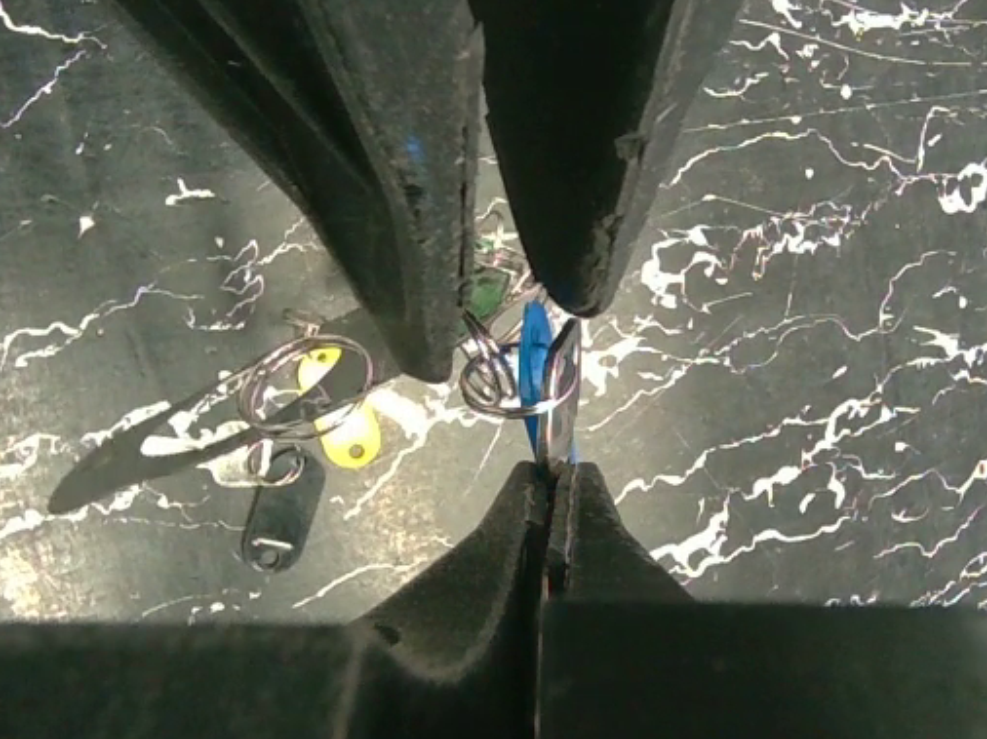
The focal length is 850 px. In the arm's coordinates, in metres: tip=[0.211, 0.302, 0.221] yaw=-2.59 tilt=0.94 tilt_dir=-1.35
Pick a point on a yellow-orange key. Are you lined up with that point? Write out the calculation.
Yellow-orange key: at (348, 439)
Spot straight below the gripper: (361, 424)
Gap right in the picture ~ -0.005 m
Gap up in the picture ~ -0.005 m
Picture right, in the arm's axes = (cos(yaw), sin(yaw)) = (cos(-2.59), sin(-2.59)) = (-0.852, -0.524)
Picture up, in the arm's axes = (-sin(yaw), cos(yaw)) = (0.524, -0.852)
Move = gap right * picture right + gap up * picture up = -0.005 * (-0.852, -0.524) + (-0.005) * (0.524, -0.852) = (0.002, 0.007) m
Goal = tip + move = (0.211, 0.302) + (0.002, 0.007) = (0.213, 0.309) m
Length of the move = sqrt(0.002**2 + 0.007**2) = 0.007 m
Lined up (within 0.02 m)? 0.007 < 0.02, so yes
